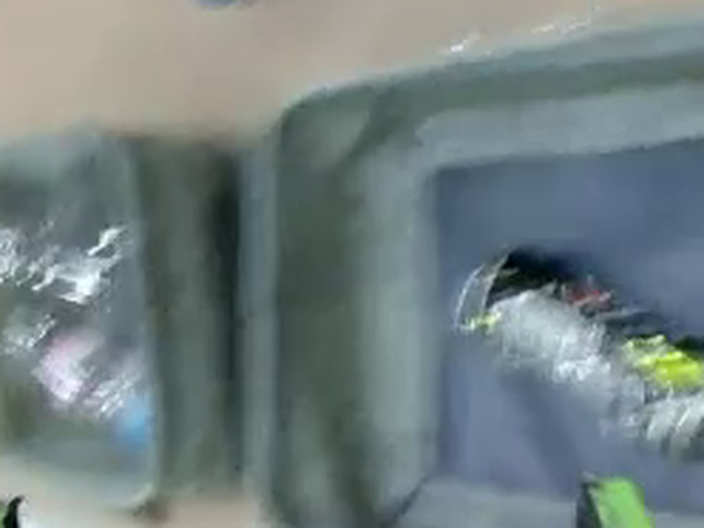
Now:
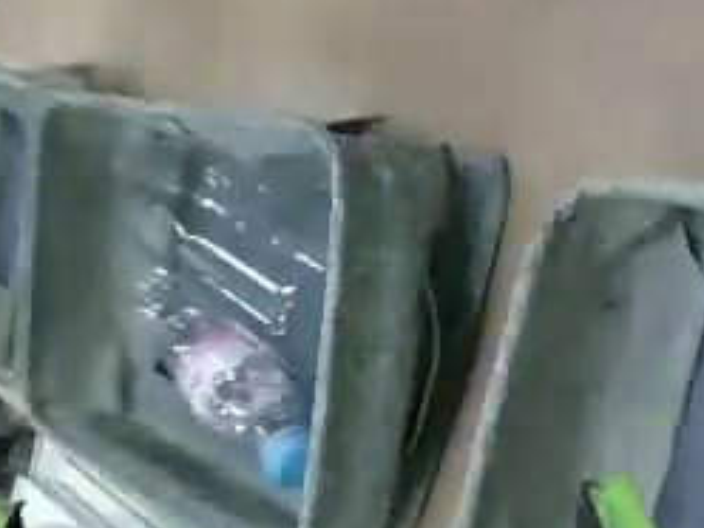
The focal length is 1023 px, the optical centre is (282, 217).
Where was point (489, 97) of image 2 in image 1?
[246, 88]
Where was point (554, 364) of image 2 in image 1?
[311, 252]
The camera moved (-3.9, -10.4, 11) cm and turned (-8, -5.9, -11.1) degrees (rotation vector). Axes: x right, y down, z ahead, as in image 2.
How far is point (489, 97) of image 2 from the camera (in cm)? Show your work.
Same point in image 1: (246, 88)
Lens distortion: small
Corrected for the turn = (246, 88) rotated by (8, 5.9, 11.1) degrees = (392, -55)
Shift in y = -55 - 97 = -152 px
Pixels from centre = -55 - 217 = -272 px
Depth = (focal length * move down - pixels from centre * move ahead) / shift = (1023 * (-10.4) - (-272) * 11) / (-152) = (-10639.2 - (-2992)) / (-152) = -7647.2 / (-152) = 50.3 cm
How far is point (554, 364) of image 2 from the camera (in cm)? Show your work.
Same point in image 1: (311, 252)
Lens distortion: too large to triangulate
Estimated depth: about 39.6 cm
